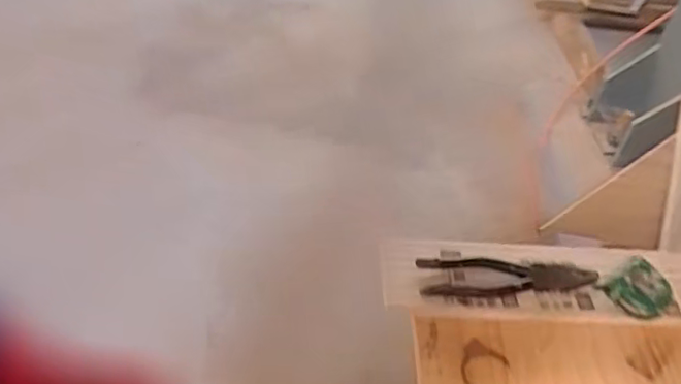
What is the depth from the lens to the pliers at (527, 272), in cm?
66.5
